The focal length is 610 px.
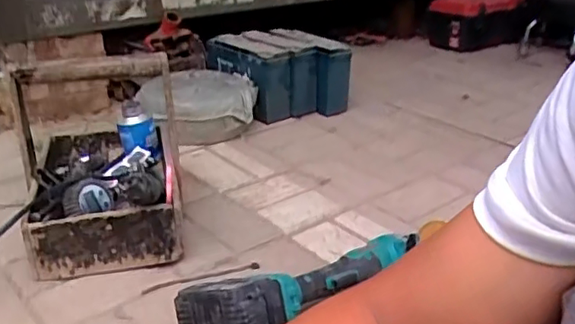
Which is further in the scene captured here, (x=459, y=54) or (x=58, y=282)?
(x=459, y=54)

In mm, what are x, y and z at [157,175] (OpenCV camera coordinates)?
(-231, 24, 1074)

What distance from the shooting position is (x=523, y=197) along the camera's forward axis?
263mm

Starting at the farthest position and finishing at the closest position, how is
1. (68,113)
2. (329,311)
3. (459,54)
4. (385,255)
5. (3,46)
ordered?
(459,54)
(68,113)
(3,46)
(385,255)
(329,311)

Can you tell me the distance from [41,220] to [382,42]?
1704 millimetres

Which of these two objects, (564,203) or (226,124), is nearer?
(564,203)

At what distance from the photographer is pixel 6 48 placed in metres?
1.33

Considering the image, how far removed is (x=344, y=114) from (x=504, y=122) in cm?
41.7

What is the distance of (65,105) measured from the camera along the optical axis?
1.45 m

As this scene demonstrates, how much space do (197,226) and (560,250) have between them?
2.740ft

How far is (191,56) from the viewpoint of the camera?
5.642 ft

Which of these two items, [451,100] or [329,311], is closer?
[329,311]

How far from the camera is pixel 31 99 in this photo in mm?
1397

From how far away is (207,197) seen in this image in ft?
3.80

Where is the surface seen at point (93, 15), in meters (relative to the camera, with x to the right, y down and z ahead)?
(-0.474, -0.357, 1.479)

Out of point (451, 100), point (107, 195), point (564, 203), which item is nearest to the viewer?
point (564, 203)

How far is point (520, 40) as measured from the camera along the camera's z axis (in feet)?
6.91

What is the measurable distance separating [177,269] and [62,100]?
0.70 metres

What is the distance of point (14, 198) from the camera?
1.11m

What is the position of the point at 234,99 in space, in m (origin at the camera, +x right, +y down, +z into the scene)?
(-0.123, -0.147, 1.415)

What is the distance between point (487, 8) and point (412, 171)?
3.499ft

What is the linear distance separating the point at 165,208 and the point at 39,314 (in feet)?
0.72

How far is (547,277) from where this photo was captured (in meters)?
0.25
